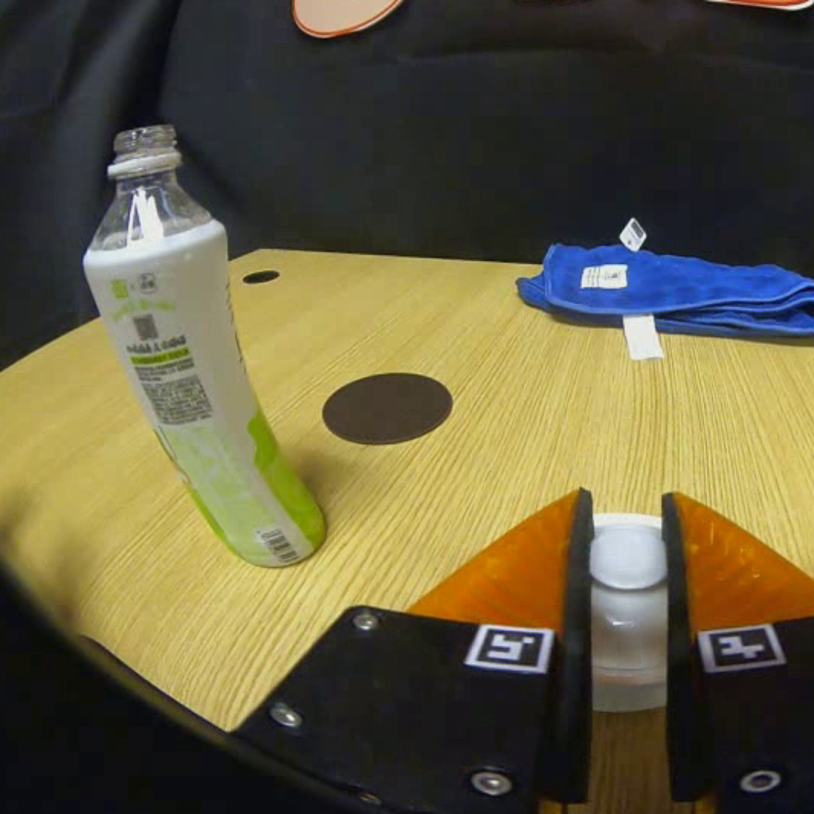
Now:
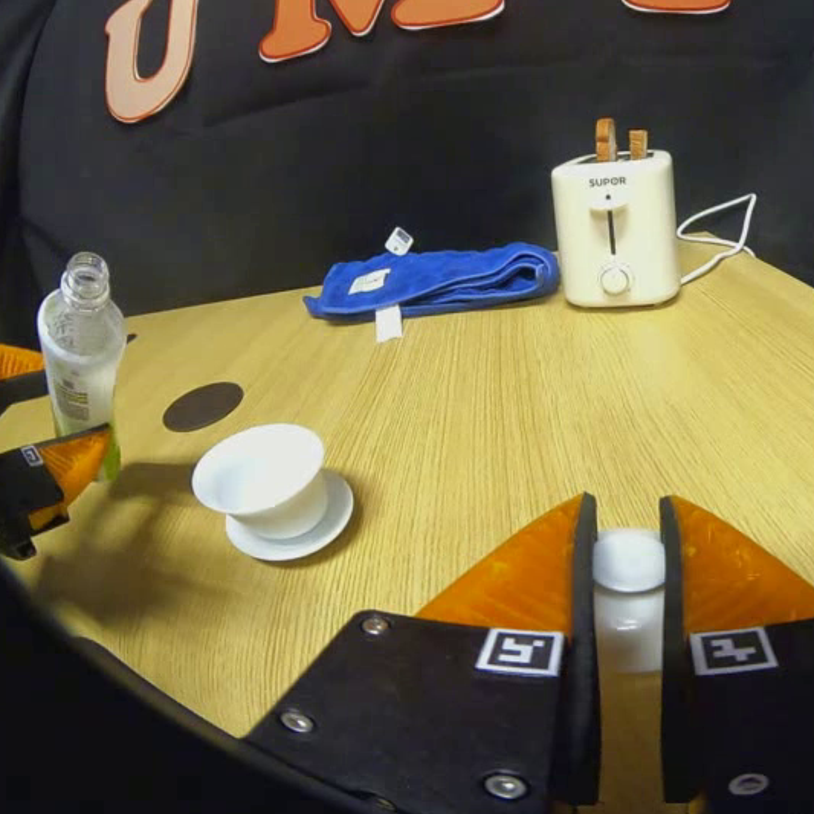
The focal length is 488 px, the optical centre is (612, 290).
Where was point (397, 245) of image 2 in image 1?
[631, 238]
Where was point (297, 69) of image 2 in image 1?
[551, 14]
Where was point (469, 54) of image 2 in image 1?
[755, 43]
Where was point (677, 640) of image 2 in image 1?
on the gripper
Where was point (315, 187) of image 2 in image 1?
[552, 151]
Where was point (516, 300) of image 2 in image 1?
[795, 337]
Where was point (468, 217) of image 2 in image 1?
[726, 225]
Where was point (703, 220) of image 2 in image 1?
out of view
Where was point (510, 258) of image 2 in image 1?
[794, 288]
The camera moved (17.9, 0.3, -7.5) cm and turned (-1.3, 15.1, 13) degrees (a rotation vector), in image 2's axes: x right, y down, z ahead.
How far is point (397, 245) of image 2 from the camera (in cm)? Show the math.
Match in image 1: (631, 238)
Lens distortion: too large to triangulate
Estimated depth ~ 71.2 cm
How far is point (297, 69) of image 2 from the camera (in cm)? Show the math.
Match in image 1: (551, 14)
Lens distortion: too large to triangulate
Estimated depth ~ 54.5 cm
